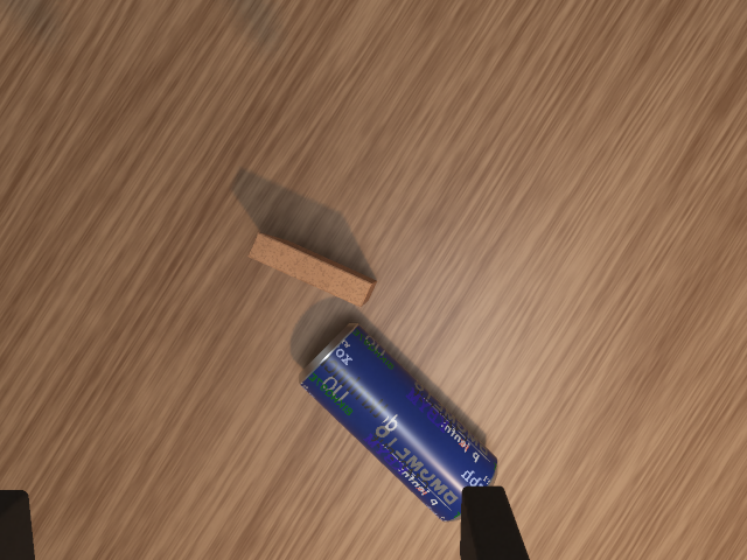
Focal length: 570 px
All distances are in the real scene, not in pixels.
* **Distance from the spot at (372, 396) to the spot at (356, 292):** 7 centimeters
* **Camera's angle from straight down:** 3 deg
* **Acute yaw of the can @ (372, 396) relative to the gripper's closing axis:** 44 deg
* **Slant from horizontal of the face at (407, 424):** 15 deg
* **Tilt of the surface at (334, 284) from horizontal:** 0 deg
